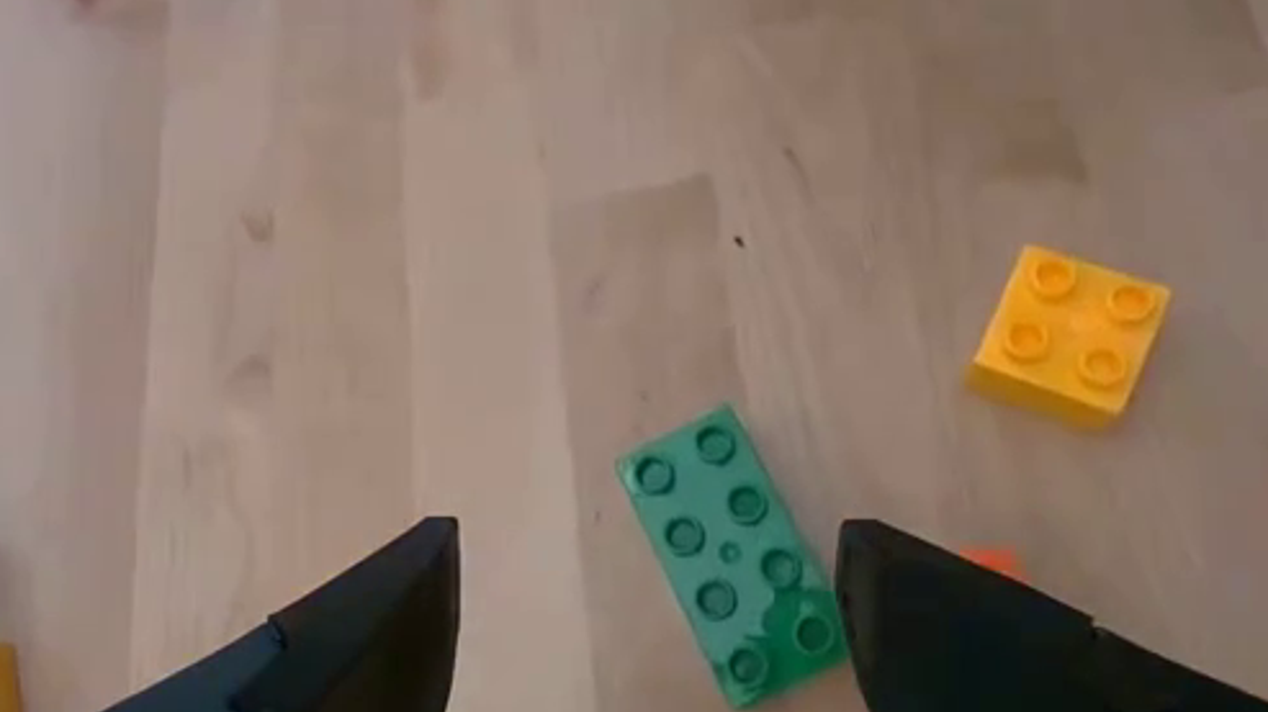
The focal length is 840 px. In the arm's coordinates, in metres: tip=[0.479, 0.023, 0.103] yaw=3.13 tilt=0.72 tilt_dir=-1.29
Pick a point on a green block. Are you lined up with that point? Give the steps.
Green block: pixel (736, 553)
Spot straight below the gripper: (714, 630)
Offset right in the picture: about 0.006 m
Offset up in the picture: about 0.017 m
Picture right, in the arm's axes = (cos(yaw), sin(yaw)) = (cos(3.13), sin(3.13)) = (-1.000, 0.012)
Picture up, in the arm's axes = (-sin(yaw), cos(yaw)) = (-0.012, -1.000)
Move = offset right * picture right + offset up * picture up = 0.006 * (-1.000, 0.012) + 0.017 * (-0.012, -1.000) = (-0.006, -0.017) m
New position = tip + move = (0.479, 0.023) + (-0.006, -0.017) = (0.473, 0.006) m
Distance to move = sqrt((-0.006)^2 + (-0.017)^2) = 0.018 m
Lined up (within 0.02 m)? 0.018 < 0.02, so yes
